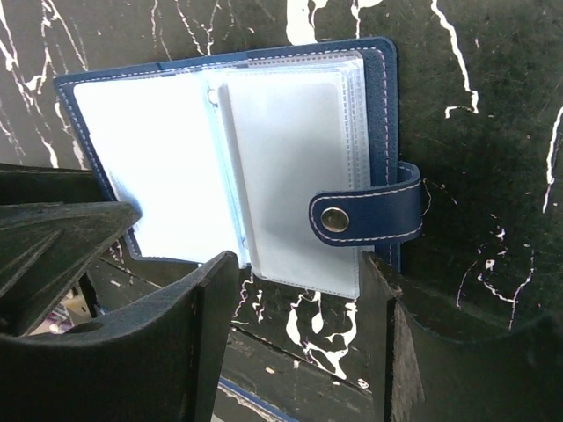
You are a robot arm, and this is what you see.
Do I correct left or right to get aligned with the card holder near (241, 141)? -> left
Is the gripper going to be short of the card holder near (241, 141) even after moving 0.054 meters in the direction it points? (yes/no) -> no
